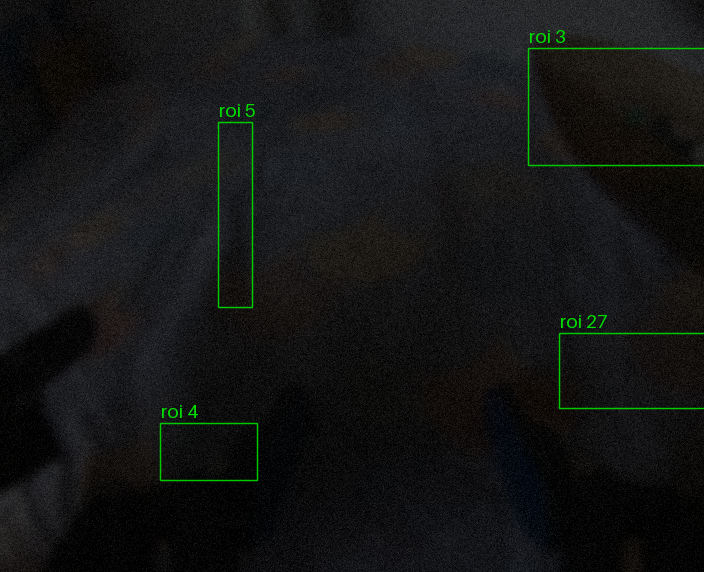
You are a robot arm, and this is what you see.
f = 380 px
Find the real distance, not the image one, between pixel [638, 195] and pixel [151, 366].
21.4 cm
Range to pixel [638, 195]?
11.9 cm
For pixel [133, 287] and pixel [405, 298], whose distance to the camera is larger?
Pixel [133, 287]
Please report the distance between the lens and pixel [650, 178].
10.5 cm
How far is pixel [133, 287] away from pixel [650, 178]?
23.8 cm
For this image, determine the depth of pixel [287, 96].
27.7 cm
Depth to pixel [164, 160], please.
25.1 cm
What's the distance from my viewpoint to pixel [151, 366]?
14.2 cm
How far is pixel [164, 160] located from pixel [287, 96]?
10.9 cm
